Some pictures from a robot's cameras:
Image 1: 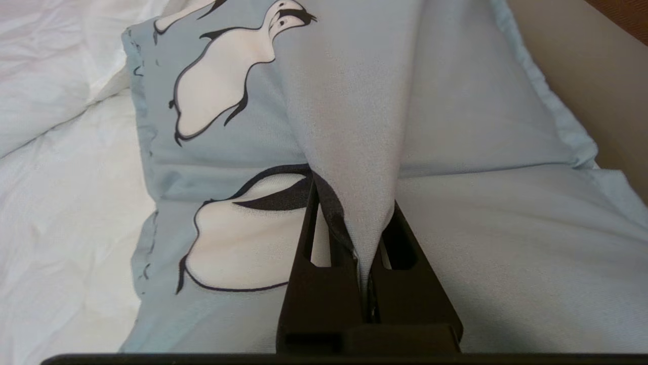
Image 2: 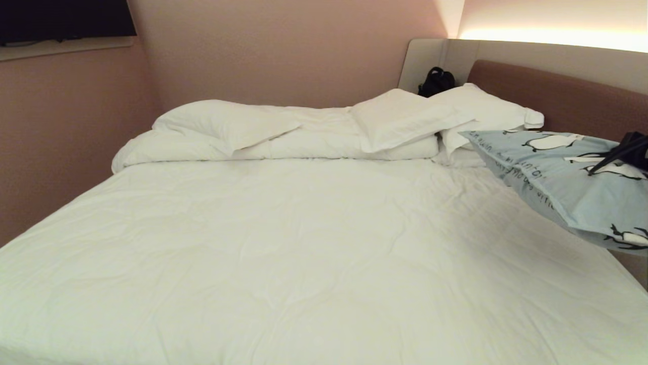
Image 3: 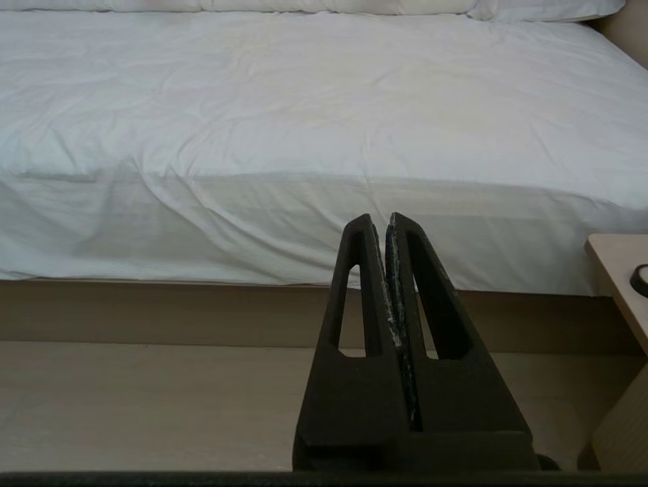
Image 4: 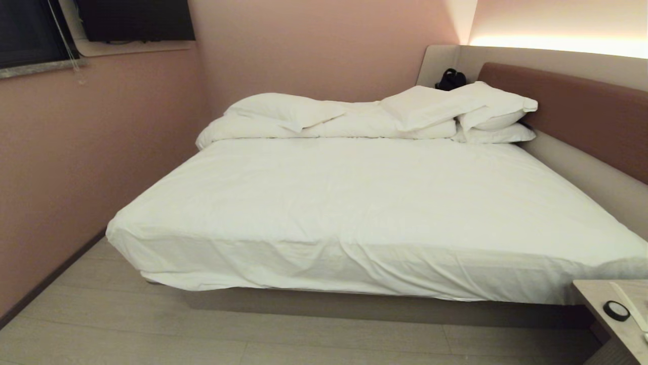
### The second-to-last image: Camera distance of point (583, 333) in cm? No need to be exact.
105

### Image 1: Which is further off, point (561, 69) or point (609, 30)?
point (561, 69)

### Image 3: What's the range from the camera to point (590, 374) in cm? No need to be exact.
105

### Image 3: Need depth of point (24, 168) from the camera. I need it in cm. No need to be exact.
76

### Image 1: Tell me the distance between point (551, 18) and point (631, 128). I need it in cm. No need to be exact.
19

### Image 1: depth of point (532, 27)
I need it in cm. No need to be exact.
50

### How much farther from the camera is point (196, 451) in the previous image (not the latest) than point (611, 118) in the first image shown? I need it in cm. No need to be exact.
49

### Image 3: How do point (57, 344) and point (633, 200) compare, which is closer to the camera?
point (633, 200)

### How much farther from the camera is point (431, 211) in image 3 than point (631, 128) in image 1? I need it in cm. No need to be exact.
30

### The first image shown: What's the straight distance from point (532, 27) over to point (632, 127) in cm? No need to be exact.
20

